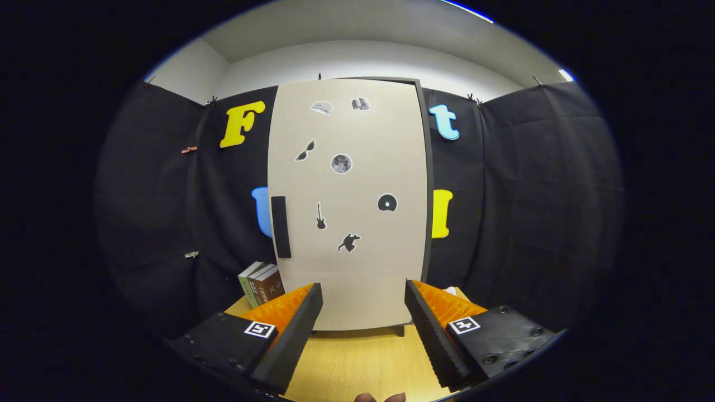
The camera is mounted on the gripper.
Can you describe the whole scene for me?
A two-jawed gripper with orange parts reaches toward a pale cabinet-like door with a dark handle and several black-and-white stickers. Black curtains hang on both sides with large yellow and blue letters on them. A few books stand on the wooden surface to the left.

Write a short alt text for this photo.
A robot gripper faces a pale door covered in stickers, with black curtains and colorful letters on either side.

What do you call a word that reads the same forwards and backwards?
It is called a palindrome.

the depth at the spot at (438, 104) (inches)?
roughly 36.2 in

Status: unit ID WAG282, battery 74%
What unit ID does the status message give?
The unit ID is WAG282.

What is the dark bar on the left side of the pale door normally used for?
Pulling the door open

